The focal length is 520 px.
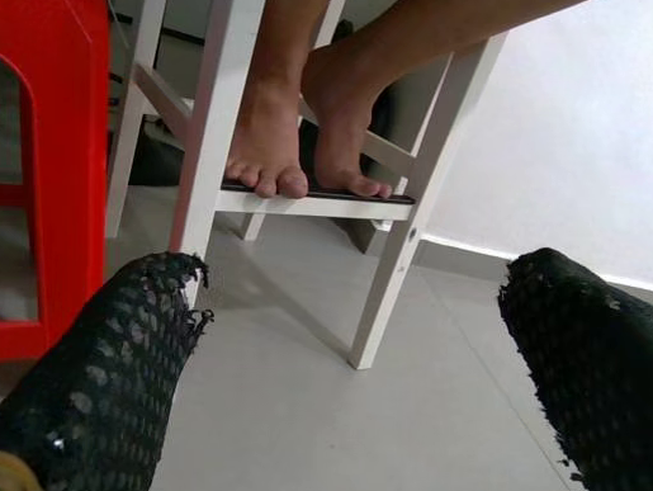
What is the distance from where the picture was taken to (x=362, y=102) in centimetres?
66.9

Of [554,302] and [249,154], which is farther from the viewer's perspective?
[249,154]

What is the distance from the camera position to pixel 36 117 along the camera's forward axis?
414 millimetres

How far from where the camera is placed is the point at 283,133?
0.613 metres

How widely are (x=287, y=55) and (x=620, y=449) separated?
22.05 inches

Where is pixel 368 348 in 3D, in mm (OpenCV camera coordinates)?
(63, 161, 819)

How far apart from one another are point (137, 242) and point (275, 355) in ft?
1.107

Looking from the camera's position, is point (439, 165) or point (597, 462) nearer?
point (597, 462)

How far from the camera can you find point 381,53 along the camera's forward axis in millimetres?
630

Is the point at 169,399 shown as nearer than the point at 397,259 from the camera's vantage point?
Yes

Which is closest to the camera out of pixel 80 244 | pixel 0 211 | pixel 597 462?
pixel 597 462

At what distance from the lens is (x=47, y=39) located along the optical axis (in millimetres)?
395

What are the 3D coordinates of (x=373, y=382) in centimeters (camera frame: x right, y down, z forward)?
(7.1, 21.4, 81.5)

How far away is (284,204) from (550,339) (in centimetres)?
52.8

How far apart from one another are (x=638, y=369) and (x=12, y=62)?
1.502 ft

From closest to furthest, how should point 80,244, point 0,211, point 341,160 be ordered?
point 80,244
point 341,160
point 0,211

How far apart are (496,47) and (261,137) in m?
0.312

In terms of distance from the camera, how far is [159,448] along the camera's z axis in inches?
3.00

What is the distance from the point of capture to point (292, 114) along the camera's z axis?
0.618m

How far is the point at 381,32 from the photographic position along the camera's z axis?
621 millimetres

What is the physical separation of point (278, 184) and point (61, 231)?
0.765 ft

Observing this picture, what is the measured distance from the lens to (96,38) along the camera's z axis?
420 mm

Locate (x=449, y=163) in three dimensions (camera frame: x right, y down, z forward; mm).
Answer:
(167, -114, 719)
